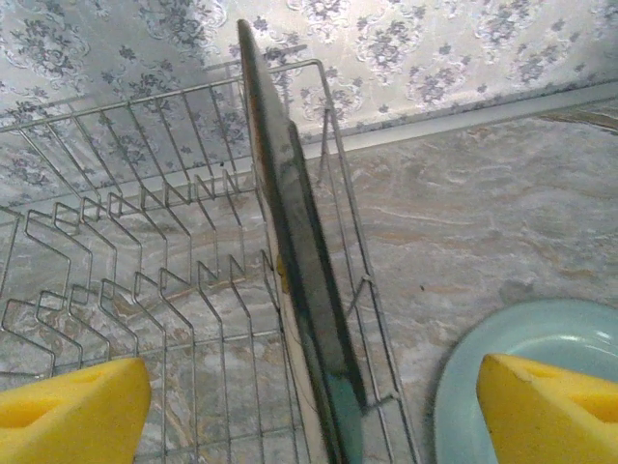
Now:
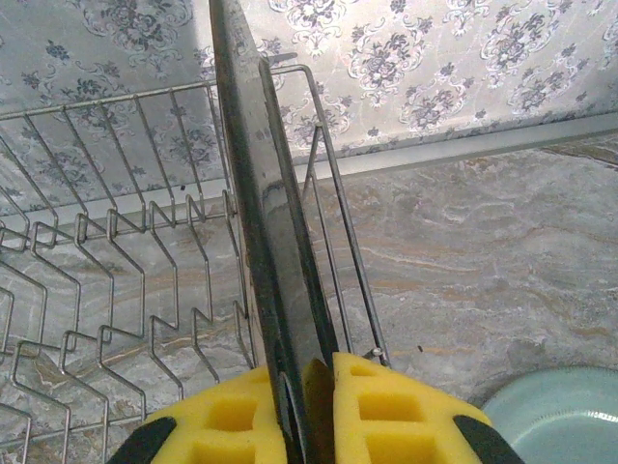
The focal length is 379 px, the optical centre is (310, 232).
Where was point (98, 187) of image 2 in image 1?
[153, 165]
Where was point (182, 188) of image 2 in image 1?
[221, 164]
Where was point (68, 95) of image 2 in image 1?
[133, 87]
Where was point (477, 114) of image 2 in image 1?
[479, 89]
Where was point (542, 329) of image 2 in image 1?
[531, 271]
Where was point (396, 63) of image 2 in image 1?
[398, 46]
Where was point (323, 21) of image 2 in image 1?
[332, 15]
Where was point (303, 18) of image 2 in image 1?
[315, 14]
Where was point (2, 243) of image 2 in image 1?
[84, 211]
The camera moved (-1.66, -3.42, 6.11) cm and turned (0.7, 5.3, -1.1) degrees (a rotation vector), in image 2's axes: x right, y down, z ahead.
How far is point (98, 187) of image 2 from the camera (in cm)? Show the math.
Match in image 1: (153, 165)
Lens distortion: small
Corrected for the turn = (153, 165) rotated by (-0.7, -5.3, 1.1) degrees = (112, 163)
Parallax in y = 163 - 187 = -24 px
Pixels from centre = 163 - 232 = -69 px
Depth = (focal length × move down - pixels from centre × move ahead) / parallax = (379 × (-3.42) - (-69) × 6.11) / (-24) = (-1296.18 - (-421.59)) / (-24) = -874.59 / (-24) = 36.4 cm
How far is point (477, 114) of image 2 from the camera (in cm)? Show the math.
Match in image 1: (479, 89)
Lens distortion: small
Corrected for the turn = (479, 89) rotated by (-0.7, -5.3, 1.1) degrees = (440, 102)
Parallax in x = 440 - 477 = -37 px
Pixels from centre = 440 - 310 = 130 px
Depth = (focal length × move right - pixels from centre × move ahead) / parallax = (379 × (-1.66) - 130 × 6.11) / (-37) = (-629.14 - 794.3) / (-37) = -1423.44 / (-37) = 38.5 cm
